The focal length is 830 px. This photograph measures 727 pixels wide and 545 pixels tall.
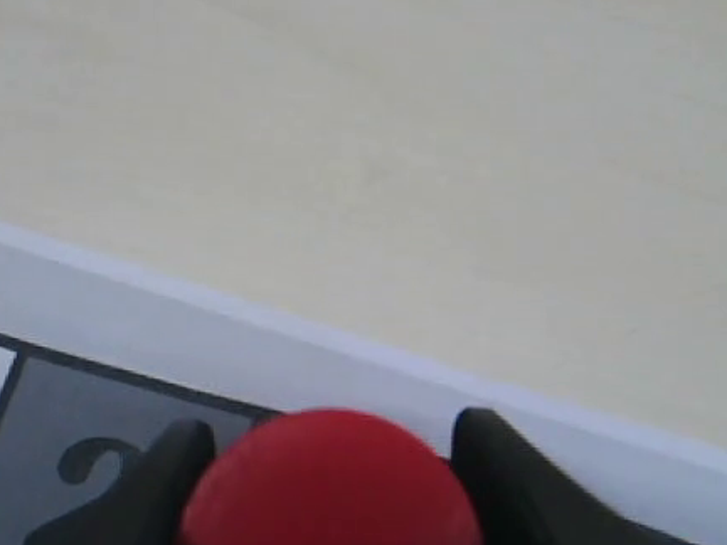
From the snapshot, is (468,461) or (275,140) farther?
(275,140)

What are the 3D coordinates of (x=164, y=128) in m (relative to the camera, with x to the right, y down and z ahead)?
(-0.039, -0.028, 0.162)

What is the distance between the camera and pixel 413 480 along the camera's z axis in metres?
0.093

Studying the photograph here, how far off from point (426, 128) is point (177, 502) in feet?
0.306

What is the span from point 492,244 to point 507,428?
2.00 inches

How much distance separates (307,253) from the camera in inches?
6.10

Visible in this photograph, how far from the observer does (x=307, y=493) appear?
0.091m

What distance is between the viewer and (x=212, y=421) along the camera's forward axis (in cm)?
14.7

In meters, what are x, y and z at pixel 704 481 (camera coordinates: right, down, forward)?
(0.057, 0.035, 0.144)

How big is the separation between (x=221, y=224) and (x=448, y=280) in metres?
0.044

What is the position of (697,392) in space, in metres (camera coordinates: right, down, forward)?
(0.057, 0.021, 0.148)

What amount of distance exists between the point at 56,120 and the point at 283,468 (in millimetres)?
102

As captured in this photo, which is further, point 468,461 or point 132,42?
point 132,42

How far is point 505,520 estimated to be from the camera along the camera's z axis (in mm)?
93

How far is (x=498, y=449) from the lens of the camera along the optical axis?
10.3 centimetres

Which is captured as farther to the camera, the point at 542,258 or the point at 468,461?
the point at 542,258

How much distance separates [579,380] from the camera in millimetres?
148

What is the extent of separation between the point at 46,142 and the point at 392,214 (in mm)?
70

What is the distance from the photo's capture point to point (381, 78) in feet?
0.539

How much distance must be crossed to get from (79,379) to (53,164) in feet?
0.143

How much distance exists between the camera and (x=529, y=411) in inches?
5.78
